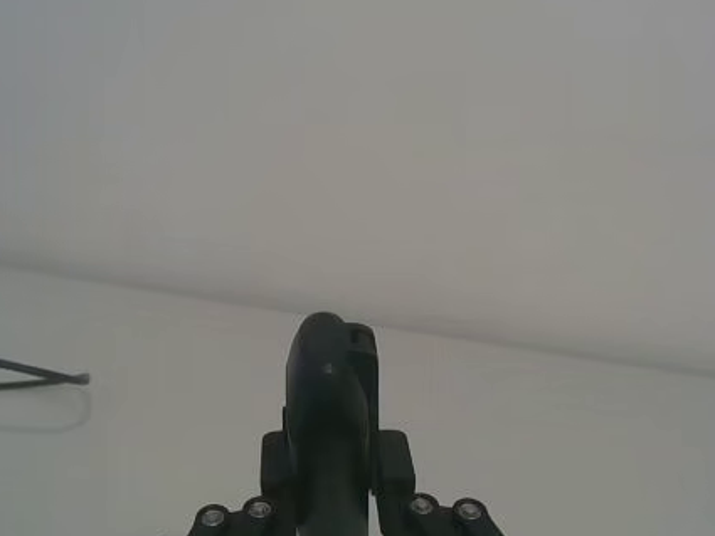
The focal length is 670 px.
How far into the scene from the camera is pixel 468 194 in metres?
0.522

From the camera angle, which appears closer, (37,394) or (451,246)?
(37,394)

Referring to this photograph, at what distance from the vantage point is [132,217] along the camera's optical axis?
598mm

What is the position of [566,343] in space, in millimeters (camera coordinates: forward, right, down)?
(551, 169, 62)

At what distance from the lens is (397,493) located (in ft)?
0.494

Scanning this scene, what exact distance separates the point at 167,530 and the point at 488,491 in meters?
0.181

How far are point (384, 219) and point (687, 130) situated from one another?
22.1 centimetres

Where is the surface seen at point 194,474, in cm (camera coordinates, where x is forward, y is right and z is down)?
(37.6, -9.5, 12.1)

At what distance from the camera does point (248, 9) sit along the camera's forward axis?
1.656 ft

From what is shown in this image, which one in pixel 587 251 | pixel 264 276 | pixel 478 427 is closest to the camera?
pixel 478 427

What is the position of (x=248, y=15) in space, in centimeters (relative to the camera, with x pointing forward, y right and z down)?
(50.7, -8.3, -19.0)

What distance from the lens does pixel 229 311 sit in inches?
22.74

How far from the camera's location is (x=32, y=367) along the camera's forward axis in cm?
47.4

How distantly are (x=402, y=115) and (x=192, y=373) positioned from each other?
249mm

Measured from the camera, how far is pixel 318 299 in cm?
58.7

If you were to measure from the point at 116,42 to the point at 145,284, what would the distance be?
21.7 cm

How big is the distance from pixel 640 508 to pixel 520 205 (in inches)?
9.16

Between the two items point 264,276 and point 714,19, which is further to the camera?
point 264,276

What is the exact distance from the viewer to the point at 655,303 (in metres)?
0.522

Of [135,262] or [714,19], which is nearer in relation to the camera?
[714,19]

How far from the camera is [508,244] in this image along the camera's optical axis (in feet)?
1.739

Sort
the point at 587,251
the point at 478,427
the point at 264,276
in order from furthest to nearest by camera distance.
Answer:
1. the point at 264,276
2. the point at 587,251
3. the point at 478,427

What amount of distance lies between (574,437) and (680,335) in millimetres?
153
